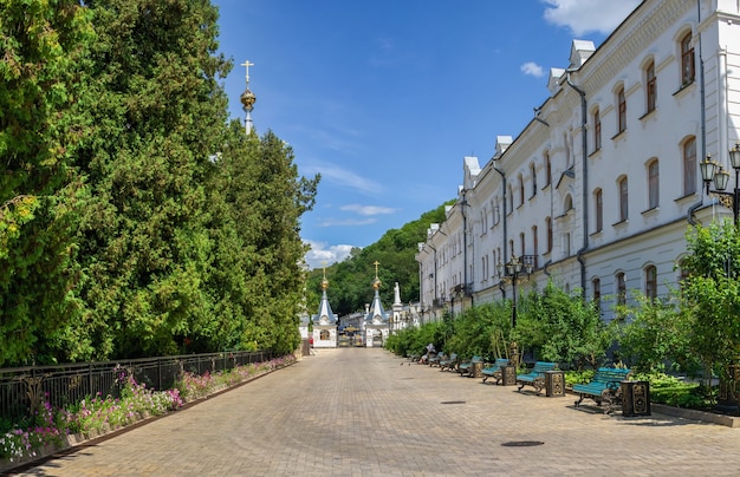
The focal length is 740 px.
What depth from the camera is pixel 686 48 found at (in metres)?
20.9

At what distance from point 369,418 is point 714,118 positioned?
11748 millimetres

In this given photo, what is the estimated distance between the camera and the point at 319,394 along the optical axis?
22109 mm

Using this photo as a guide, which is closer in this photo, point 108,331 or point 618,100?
point 108,331

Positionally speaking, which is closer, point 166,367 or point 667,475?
point 667,475

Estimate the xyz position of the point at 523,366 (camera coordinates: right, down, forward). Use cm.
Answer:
(568, 476, 2750)

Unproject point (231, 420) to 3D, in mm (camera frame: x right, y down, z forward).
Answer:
(-2883, 3791, 15383)

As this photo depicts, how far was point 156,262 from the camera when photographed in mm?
15156

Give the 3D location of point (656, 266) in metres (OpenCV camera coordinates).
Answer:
(8.58, 0.83, 22.19)

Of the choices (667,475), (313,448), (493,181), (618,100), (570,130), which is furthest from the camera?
(493,181)

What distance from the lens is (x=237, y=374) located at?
27.3 metres

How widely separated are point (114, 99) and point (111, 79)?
72cm

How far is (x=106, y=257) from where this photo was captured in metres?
14.7

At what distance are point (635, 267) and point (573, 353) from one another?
4.79 metres

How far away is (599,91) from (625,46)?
279 cm

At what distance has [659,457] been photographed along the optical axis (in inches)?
377

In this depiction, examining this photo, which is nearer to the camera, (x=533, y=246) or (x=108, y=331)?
(x=108, y=331)

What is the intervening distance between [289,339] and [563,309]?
22.8 metres

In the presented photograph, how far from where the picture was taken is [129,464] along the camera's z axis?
10.0 metres

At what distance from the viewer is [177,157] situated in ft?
53.6

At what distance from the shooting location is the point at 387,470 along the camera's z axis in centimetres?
927

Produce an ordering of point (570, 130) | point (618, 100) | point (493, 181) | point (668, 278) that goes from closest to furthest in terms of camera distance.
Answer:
1. point (668, 278)
2. point (618, 100)
3. point (570, 130)
4. point (493, 181)

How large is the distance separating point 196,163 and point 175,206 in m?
2.89
